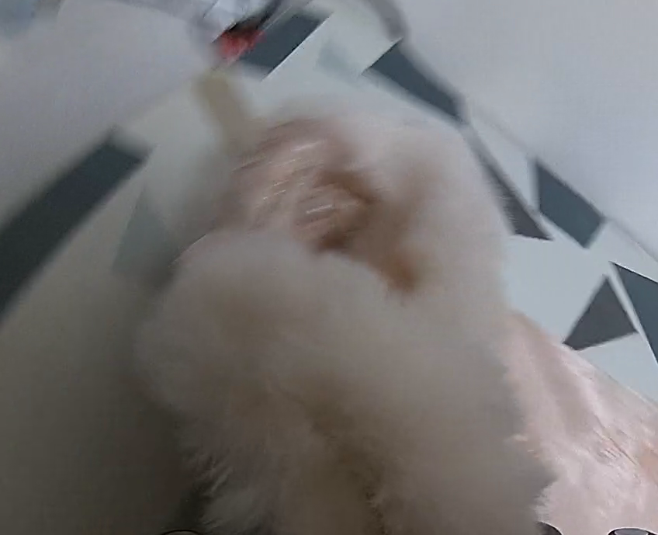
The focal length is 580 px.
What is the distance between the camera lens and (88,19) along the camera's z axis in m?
0.33

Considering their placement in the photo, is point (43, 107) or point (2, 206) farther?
point (43, 107)

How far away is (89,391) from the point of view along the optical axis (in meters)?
0.20

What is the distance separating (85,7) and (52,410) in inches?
10.97

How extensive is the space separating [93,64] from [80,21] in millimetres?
48

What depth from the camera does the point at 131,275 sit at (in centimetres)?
24.0

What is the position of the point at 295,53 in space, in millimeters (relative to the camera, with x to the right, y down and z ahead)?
(-32, -181, 471)

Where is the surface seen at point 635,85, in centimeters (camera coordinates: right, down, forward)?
(29.7, -19.6, 51.3)

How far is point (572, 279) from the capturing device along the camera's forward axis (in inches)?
17.70

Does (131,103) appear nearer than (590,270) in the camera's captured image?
Yes

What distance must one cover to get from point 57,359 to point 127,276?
0.05m

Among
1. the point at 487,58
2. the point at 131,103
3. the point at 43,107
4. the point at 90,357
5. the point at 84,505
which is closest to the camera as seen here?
the point at 84,505

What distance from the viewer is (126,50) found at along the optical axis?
0.34 metres

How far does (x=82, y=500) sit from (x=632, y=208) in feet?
1.99

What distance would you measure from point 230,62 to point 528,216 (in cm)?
27.4

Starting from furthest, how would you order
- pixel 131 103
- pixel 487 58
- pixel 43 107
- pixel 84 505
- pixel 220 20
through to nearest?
1. pixel 487 58
2. pixel 220 20
3. pixel 131 103
4. pixel 43 107
5. pixel 84 505

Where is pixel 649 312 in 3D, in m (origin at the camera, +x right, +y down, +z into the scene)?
(0.305, 0.035, 0.501)

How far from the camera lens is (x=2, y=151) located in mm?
232

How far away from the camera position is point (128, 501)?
0.578ft

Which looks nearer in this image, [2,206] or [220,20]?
[2,206]

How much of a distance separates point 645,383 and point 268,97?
36.2cm

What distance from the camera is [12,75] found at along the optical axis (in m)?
0.26

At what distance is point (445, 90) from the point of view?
56.8 centimetres
